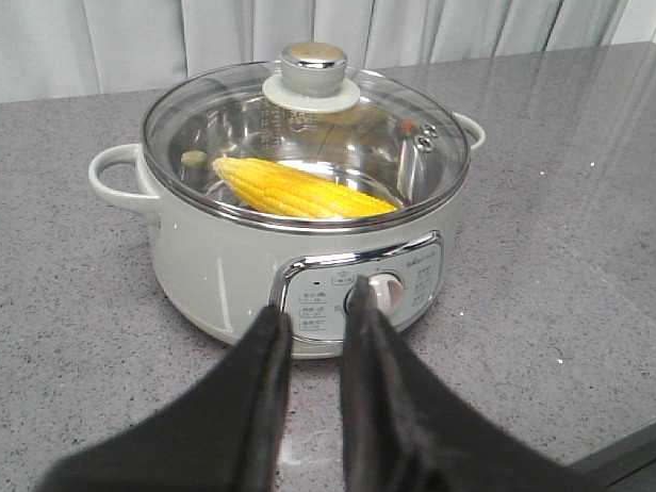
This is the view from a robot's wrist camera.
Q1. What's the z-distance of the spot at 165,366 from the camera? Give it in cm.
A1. 37.9

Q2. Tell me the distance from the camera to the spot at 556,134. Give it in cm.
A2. 70.9

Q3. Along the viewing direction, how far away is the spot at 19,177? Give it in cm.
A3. 53.7

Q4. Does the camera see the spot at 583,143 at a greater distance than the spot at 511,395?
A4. Yep.

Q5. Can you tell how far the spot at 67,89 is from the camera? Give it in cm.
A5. 67.6

